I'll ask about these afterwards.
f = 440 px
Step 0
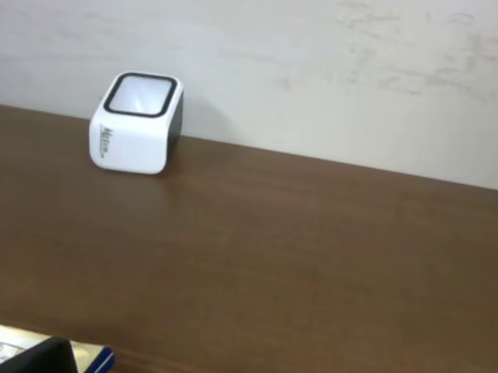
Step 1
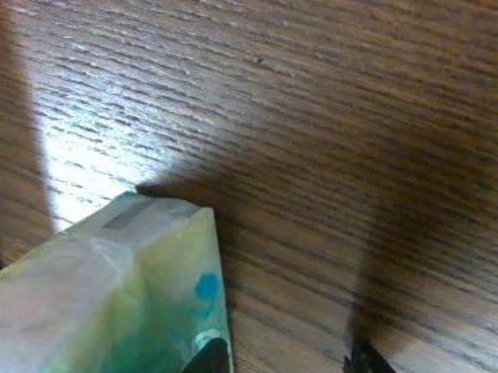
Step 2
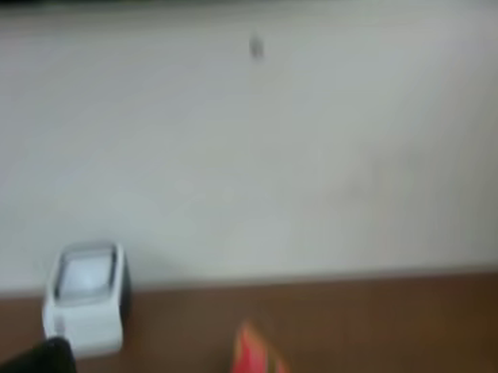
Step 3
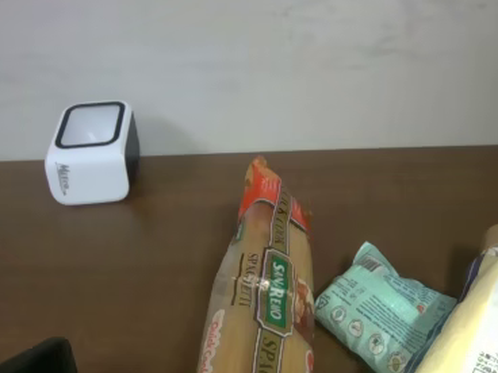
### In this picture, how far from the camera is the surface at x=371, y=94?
about 57.3 cm

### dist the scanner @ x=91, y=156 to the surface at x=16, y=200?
about 12.7 cm

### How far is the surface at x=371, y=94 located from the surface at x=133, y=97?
about 32.2 cm

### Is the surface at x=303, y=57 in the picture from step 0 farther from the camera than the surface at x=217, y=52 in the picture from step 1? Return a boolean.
true

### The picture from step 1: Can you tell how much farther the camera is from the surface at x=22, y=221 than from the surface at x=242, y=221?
about 3.4 cm

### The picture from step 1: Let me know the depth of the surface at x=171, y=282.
about 8.5 cm

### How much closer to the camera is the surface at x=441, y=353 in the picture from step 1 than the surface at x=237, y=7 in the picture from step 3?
46.2 cm

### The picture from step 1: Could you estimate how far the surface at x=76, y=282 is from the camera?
about 7.2 cm

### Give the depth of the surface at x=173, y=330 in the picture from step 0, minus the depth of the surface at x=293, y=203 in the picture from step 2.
-29.0 cm

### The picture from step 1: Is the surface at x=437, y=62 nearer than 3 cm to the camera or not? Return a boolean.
false

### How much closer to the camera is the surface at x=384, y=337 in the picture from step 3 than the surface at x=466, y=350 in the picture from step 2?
21.8 cm

